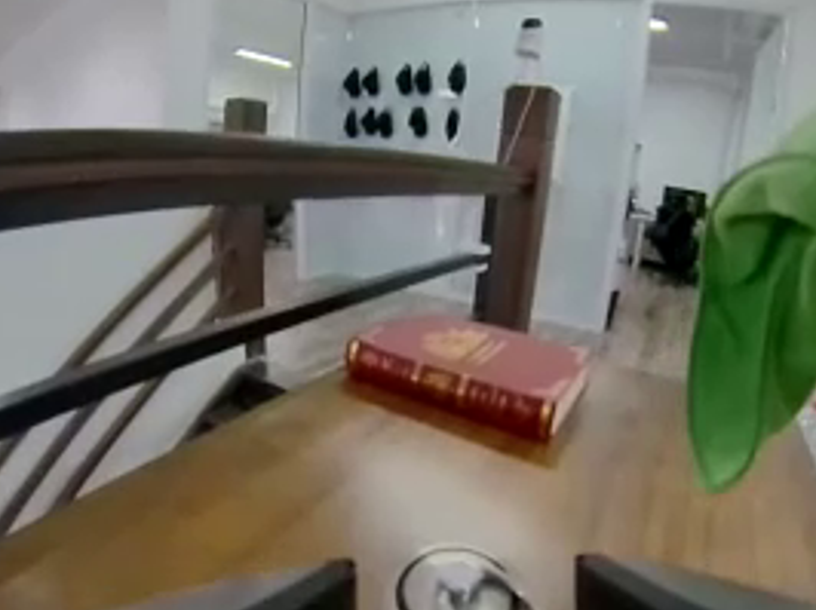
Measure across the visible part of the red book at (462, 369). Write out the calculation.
Physical span: about 27.0 cm
Edge pixels: (351, 342), (575, 398)
Span in pixels = sqrt((575 - 351)^2 + (398 - 342)^2) = 231 px
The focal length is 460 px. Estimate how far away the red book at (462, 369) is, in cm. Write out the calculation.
Distance from the camera = focal length * physical span / span in pixels = 460 * 27.0 / 231 = 53.8 cm
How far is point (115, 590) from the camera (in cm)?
23.4
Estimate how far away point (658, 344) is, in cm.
324.0
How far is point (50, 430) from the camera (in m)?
1.307
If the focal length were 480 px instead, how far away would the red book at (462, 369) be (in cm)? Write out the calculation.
Distance from the camera = focal length * physical span / span in pixels = 480 * 27.0 / 231 = 56.1 cm
